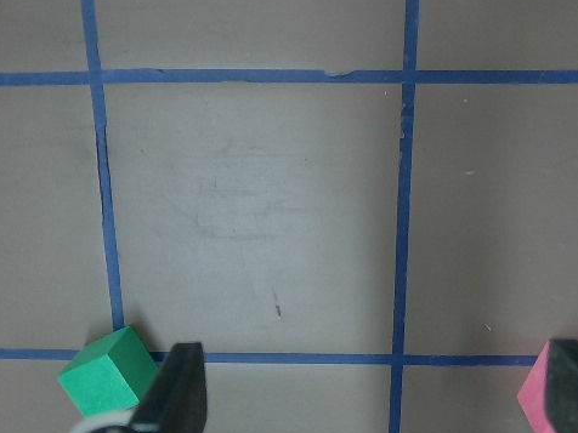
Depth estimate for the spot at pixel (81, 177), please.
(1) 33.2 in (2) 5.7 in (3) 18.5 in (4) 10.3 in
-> (3)
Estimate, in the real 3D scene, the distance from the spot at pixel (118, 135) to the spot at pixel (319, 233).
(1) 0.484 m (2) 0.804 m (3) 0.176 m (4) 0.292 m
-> (3)
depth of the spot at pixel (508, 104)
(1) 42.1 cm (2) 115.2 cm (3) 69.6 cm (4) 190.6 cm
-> (1)
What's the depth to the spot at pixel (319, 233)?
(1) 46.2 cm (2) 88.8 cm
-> (1)
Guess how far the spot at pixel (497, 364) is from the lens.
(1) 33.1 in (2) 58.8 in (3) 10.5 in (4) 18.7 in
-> (4)
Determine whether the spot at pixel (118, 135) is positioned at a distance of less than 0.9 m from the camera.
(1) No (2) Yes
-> (2)
